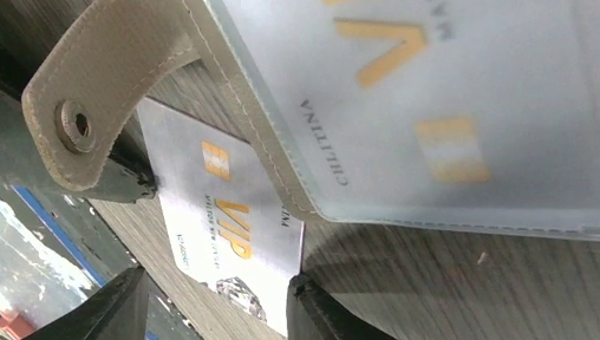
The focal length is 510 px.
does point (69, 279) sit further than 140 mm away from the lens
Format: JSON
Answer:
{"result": true}
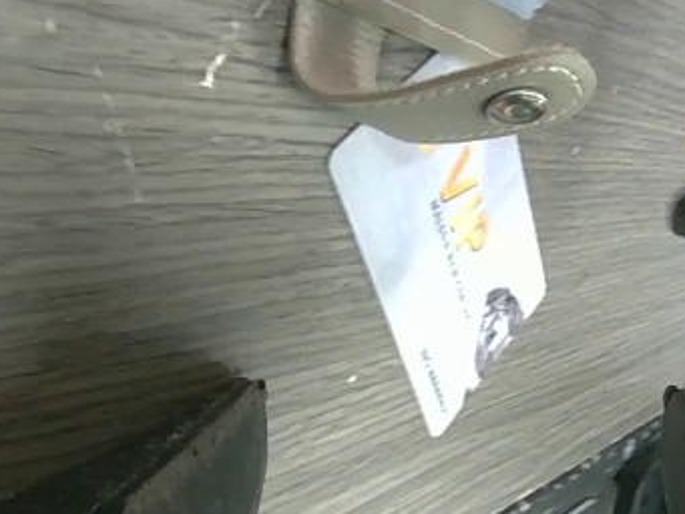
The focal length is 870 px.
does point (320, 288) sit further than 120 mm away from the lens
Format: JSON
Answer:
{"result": true}
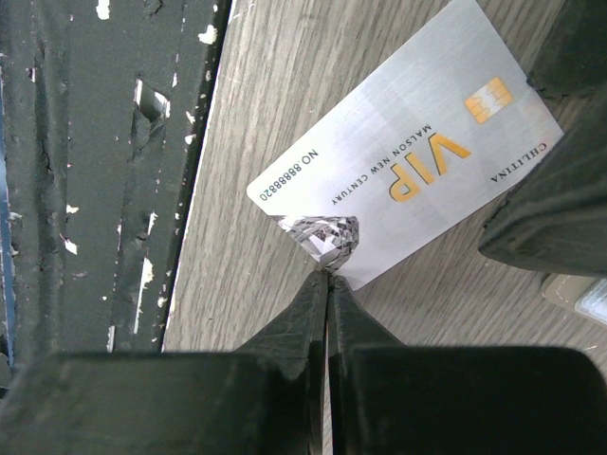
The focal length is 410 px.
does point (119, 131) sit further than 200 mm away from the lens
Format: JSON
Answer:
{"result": false}
